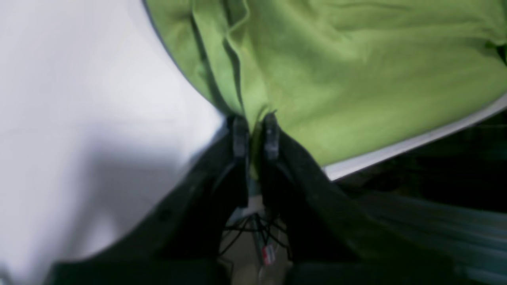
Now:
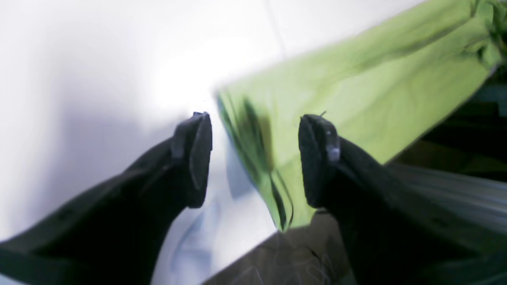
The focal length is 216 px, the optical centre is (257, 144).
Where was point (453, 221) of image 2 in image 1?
on the gripper
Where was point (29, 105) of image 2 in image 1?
out of view
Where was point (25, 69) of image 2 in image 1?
out of view
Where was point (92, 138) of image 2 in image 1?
out of view
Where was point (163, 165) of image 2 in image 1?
on the gripper
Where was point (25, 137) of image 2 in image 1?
out of view
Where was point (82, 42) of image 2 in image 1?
out of view
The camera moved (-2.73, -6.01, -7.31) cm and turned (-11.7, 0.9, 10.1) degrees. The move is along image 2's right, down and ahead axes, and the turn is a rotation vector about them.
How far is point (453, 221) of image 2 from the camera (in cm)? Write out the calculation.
Same point in image 1: it moves with the camera, so can't triangulate
Estimated depth ≈ 5.1 cm
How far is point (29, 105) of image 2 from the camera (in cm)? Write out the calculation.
Same point in image 1: out of view, so can't triangulate
Estimated depth ≈ 12.5 cm
